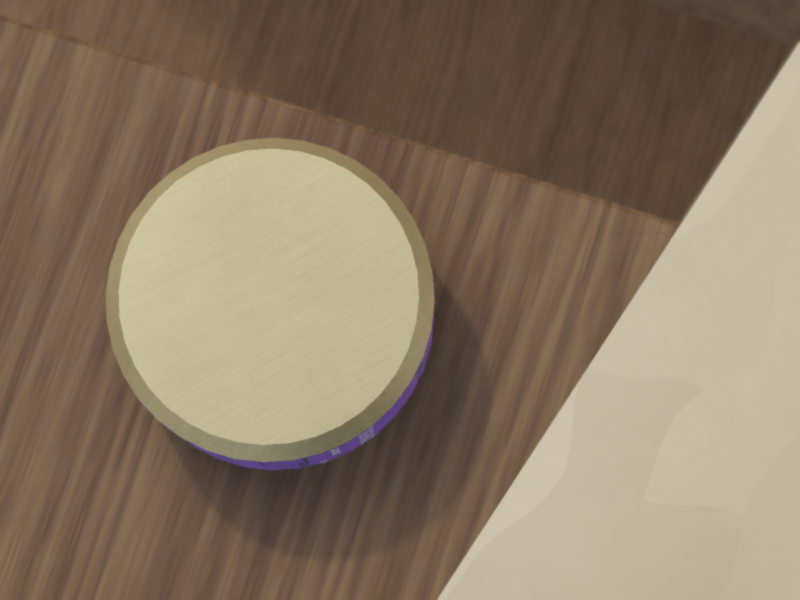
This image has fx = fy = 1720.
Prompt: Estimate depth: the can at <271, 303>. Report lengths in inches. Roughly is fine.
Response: 17 inches

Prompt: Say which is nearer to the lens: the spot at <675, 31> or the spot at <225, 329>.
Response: the spot at <225, 329>

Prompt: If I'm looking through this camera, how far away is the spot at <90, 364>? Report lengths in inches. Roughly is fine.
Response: 19 inches

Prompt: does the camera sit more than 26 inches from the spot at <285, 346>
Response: no

